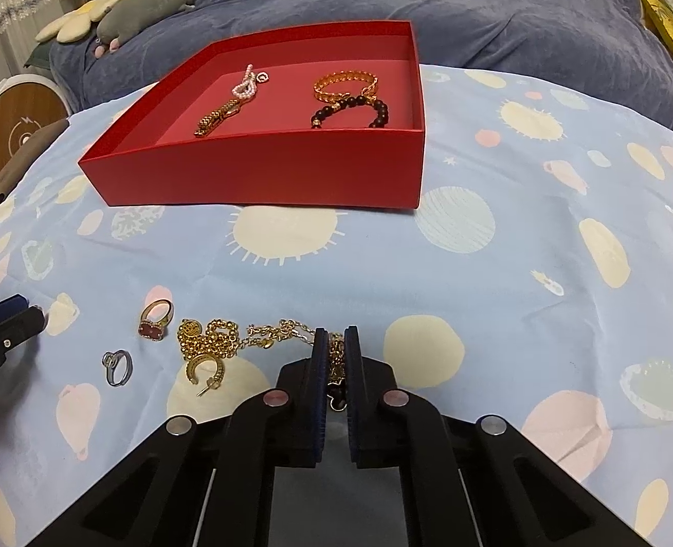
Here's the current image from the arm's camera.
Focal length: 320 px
1. If I'm looking through this camera, how far away is the spot at pixel (361, 315)? Measure in centimeters.
14.0 centimeters.
2. How far is the red tray at (264, 178) from me, looking through this camera? Measure in centimeters.
16.1 centimeters.
3. Work out how far the spot at pixel (342, 330) is from the camera's viewpoint. Measure in centimeters.
13.7 centimeters.
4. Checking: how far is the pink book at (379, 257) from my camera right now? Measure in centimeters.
Pink book not visible.
